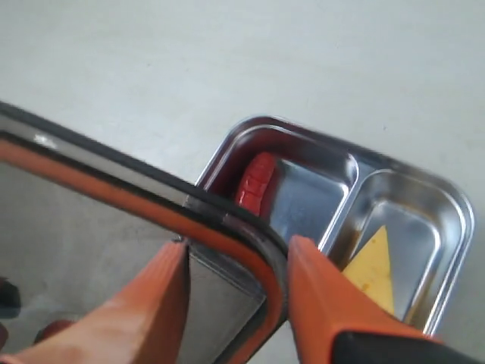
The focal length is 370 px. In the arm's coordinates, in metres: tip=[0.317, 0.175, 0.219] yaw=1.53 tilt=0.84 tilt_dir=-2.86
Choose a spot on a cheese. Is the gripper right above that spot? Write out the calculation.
Cheese: at (367, 271)
Where the gripper would land: (239, 266)
Gap right in the image ~ 0.039 m
Gap up in the image ~ 0.029 m
Image right, in the arm's axes = (cos(yaw), sin(yaw)) = (cos(1.53), sin(1.53)) = (0.041, 0.999)
Image up, in the arm's axes = (-sin(yaw), cos(yaw)) = (-0.999, 0.041)
Move = gap right * image right + gap up * image up = 0.039 * (0.041, 0.999) + 0.029 * (-0.999, 0.041) = (-0.027, 0.040) m
Goal = tip + move = (0.317, 0.175) + (-0.027, 0.040) = (0.290, 0.215) m
Length of the move = sqrt((-0.027)**2 + 0.040**2) = 0.048 m
Lined up (within 0.02 m)? 0.048 >= 0.02, so no
